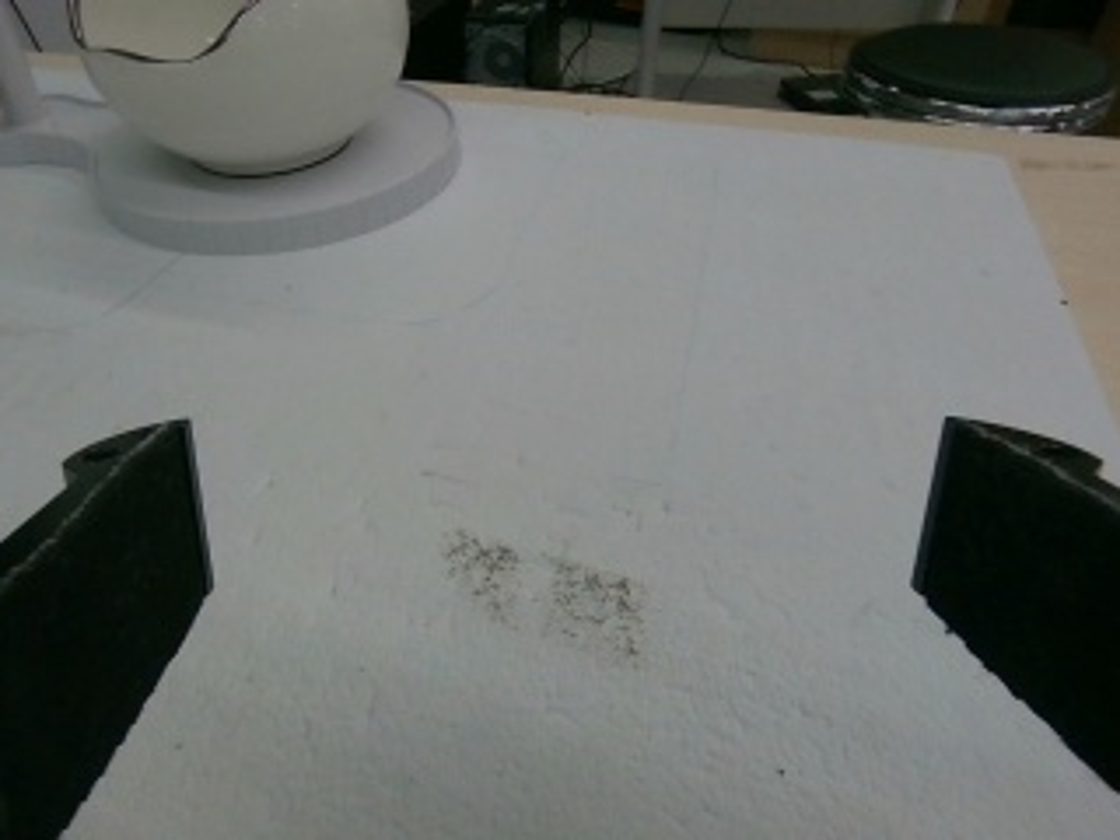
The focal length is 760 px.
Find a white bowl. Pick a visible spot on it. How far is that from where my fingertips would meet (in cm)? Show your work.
Where the fingertips would meet: at (539, 463), depth ≈ 11.2 cm
White bowl: at (246, 78), depth ≈ 27.3 cm
Forward = object depth - fingertip depth = 27.3 - 11.2 = 16.1 cm
Right of the fingertips ≈ -9.2 cm
Down from the fingertips ≈ -12.9 cm
Straight-line distance = sqrt(forward^2 + right^2 + down^2) = sqrt(16.1^2 + (-9.2)^2 + (-12.9)^2) = 22.6 cm
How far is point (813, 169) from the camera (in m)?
0.342
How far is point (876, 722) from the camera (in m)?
0.157
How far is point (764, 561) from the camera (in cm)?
18.8
